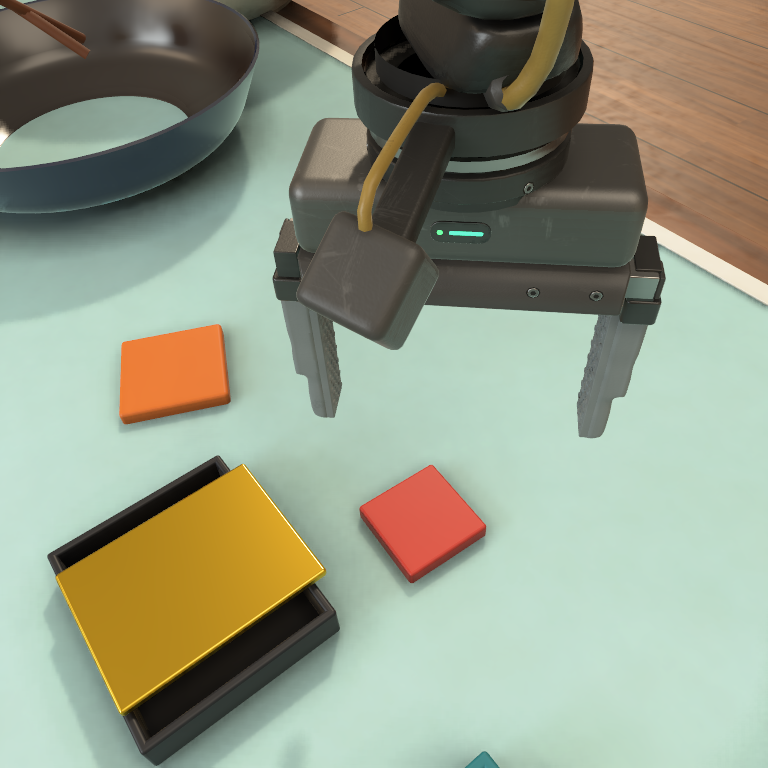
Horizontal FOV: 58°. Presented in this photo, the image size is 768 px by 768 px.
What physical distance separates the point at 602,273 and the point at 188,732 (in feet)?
0.934

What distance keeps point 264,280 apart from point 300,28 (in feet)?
1.627

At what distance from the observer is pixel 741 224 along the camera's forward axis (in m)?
1.763

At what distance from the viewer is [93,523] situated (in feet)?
1.415

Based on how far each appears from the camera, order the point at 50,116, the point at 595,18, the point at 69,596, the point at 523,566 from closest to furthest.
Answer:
1. the point at 69,596
2. the point at 523,566
3. the point at 50,116
4. the point at 595,18

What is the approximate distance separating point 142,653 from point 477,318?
1.068 ft

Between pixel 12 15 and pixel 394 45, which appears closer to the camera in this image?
pixel 394 45

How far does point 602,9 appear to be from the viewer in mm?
2676

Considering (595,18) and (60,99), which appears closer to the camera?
(60,99)

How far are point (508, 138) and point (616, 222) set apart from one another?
0.047 metres

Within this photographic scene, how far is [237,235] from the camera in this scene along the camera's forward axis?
620 mm

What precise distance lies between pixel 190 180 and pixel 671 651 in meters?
0.575

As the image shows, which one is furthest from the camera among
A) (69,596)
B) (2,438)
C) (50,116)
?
(50,116)

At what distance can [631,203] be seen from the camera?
207mm

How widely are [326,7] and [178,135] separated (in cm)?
257.7

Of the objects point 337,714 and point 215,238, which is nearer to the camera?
point 337,714

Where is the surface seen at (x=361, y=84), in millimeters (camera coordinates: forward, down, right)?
(196, -84, -6)

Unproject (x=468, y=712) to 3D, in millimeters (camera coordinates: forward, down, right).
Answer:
(349, 164, 42)

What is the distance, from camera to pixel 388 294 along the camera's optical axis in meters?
0.154

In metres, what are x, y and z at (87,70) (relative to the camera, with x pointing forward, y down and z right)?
(0.818, -0.367, -0.347)

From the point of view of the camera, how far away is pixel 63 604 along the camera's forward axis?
1.303 feet

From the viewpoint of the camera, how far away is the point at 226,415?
484 mm

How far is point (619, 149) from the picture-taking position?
222mm
